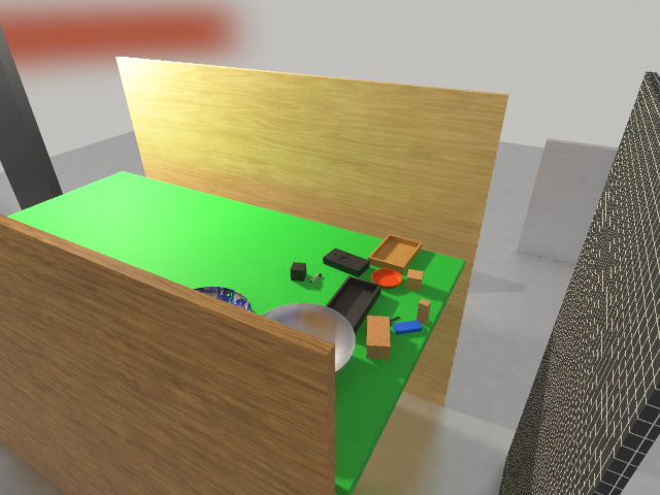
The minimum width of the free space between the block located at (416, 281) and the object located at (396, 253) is 3.3 cm.
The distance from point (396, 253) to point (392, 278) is 14.2 cm.
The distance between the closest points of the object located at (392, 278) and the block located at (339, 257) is 3.6 cm.
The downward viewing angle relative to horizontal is 32°.
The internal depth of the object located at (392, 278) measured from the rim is 1.4 cm.
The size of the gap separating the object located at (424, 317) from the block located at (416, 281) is 10.9 cm.
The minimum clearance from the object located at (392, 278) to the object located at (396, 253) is 1.5 cm.
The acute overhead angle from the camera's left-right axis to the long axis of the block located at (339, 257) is 35°.
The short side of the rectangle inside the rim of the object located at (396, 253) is 10.5 cm.
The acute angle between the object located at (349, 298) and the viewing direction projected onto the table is 26°.
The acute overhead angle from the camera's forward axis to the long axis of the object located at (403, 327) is 79°.
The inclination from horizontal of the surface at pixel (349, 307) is 0°.
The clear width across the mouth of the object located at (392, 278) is 8.5 cm.
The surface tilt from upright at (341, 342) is 39°.
